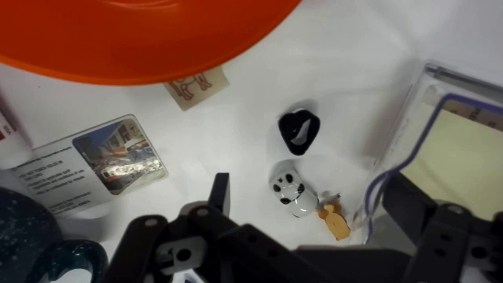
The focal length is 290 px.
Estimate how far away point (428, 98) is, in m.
0.212
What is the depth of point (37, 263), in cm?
18.3
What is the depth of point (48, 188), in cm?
19.8
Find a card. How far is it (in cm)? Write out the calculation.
Location: (100, 163)
Edges: (28, 191), (151, 145)
Size in the image = sqrt((151 - 28)^2 + (191 - 145)^2) = 131 px
True size ≈ 8.8 cm
Distance = focal length * true size / size in the image = 290 * 8.8 / 131 = 19.5 cm
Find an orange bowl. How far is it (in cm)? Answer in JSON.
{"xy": [93, 41], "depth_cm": 12.8}
